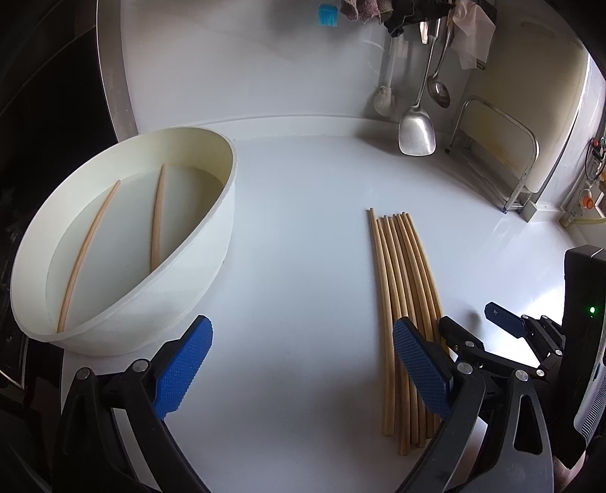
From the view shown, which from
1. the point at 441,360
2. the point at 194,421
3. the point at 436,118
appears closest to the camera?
the point at 441,360

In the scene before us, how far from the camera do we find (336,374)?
0.15 metres

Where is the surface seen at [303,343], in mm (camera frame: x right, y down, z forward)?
(0, 68, 170)

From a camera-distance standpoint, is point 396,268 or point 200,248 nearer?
point 200,248

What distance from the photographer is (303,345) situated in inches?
6.63

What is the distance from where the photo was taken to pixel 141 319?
11.4 cm

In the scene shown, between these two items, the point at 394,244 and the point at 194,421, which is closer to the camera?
the point at 194,421

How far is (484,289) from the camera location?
0.681 ft

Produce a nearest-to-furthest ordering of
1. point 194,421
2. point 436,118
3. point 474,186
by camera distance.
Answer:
1. point 194,421
2. point 474,186
3. point 436,118

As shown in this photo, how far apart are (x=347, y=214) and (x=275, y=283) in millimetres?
121

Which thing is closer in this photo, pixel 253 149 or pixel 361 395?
pixel 361 395

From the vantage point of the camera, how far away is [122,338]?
11.1 cm

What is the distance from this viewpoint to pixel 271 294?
195 mm

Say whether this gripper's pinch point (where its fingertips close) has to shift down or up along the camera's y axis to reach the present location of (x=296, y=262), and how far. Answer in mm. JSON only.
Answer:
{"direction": "up", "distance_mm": 27}

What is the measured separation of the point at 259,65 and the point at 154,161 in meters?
0.23

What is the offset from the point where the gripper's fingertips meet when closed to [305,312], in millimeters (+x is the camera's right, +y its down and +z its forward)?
(2, 13, 56)

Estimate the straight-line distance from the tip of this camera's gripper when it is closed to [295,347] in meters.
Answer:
0.05

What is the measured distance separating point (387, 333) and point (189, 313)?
0.543 feet

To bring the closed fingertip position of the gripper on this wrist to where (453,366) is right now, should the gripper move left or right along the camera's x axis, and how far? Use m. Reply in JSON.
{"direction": "right", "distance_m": 0.056}

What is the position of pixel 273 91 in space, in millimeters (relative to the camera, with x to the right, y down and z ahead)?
(-52, -286, 336)

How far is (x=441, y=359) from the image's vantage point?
72 millimetres

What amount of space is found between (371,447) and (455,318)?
0.14m

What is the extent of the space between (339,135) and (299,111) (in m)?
0.09

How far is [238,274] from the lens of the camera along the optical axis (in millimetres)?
205

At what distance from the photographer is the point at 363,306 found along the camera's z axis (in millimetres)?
192

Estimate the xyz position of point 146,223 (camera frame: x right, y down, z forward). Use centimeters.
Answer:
(-16.6, -3.2, 20.5)

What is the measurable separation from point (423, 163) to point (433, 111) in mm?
154
